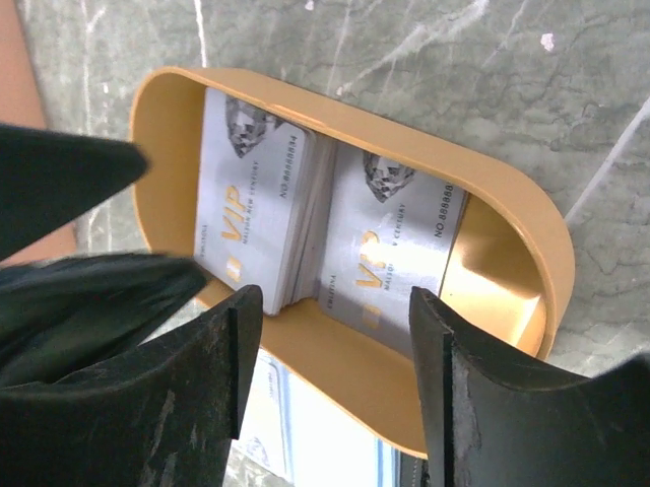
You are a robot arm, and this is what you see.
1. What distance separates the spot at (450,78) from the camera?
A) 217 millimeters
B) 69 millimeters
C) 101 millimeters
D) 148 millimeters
D) 148 millimeters
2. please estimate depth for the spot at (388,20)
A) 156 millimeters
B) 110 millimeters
A) 156 millimeters
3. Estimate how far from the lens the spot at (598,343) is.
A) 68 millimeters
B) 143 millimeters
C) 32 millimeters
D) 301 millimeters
B) 143 millimeters
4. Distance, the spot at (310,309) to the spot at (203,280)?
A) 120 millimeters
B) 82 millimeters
B) 82 millimeters
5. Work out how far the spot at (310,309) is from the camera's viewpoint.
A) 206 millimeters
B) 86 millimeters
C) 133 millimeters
A) 206 millimeters
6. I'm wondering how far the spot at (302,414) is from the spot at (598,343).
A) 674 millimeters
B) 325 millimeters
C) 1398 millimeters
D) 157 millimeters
D) 157 millimeters
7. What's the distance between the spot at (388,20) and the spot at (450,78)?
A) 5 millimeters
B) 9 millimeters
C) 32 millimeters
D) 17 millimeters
C) 32 millimeters
